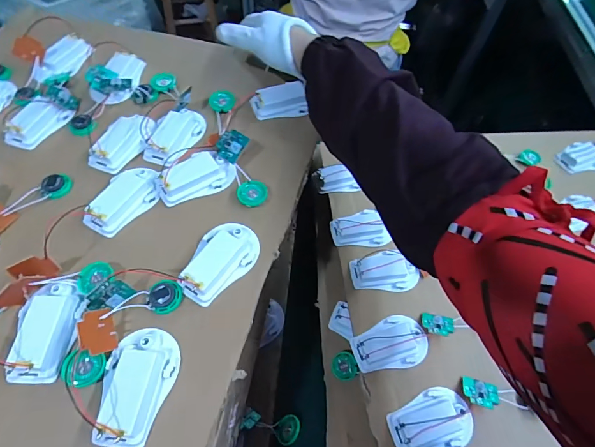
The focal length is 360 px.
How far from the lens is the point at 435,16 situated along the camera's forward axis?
1.588 m

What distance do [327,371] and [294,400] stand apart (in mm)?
52

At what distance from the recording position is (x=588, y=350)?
6.69 inches

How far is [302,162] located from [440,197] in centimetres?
17.0

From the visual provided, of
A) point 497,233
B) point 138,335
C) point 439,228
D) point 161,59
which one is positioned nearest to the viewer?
point 497,233

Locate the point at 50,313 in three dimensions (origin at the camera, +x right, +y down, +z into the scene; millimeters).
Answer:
(-192, 70, 277)

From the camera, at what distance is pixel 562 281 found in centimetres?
18.8

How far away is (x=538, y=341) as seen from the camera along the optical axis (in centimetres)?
18.8

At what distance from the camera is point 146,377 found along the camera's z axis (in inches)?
10.18

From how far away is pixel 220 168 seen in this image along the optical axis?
0.365 m

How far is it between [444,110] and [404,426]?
139.8cm

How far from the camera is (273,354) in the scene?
0.403 meters

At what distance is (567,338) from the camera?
0.180 m

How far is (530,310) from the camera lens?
19.3cm

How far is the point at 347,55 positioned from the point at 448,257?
0.196m

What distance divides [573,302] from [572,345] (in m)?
0.021

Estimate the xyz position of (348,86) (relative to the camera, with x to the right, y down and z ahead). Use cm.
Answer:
(4.5, -12.0, 31.4)

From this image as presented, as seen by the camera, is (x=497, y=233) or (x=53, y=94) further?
(x=53, y=94)

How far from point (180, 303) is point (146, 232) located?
0.086 m

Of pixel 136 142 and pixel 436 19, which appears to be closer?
pixel 136 142

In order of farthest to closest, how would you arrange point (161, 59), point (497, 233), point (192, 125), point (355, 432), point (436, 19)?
point (436, 19)
point (161, 59)
point (192, 125)
point (355, 432)
point (497, 233)

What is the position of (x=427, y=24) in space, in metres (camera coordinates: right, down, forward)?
(0.608, -0.928, 1.669)

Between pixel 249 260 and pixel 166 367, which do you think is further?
pixel 249 260
